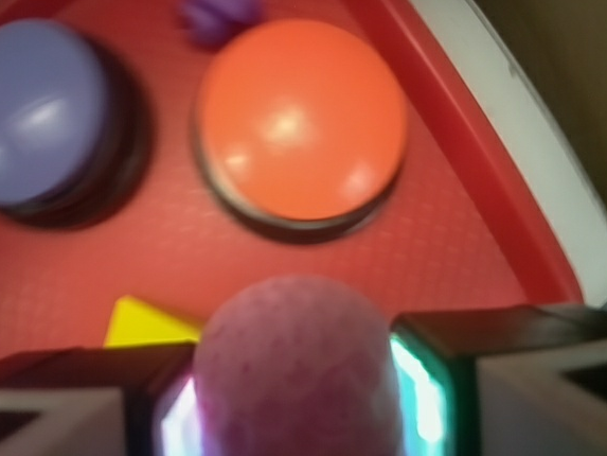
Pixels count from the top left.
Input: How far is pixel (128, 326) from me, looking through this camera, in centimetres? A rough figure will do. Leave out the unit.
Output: 14
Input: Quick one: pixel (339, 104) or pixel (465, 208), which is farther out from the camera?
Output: pixel (465, 208)
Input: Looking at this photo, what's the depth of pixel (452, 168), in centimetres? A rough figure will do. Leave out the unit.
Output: 16
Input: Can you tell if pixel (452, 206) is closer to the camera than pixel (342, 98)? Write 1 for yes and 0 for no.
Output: 0
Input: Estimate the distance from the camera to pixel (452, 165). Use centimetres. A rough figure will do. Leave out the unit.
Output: 16
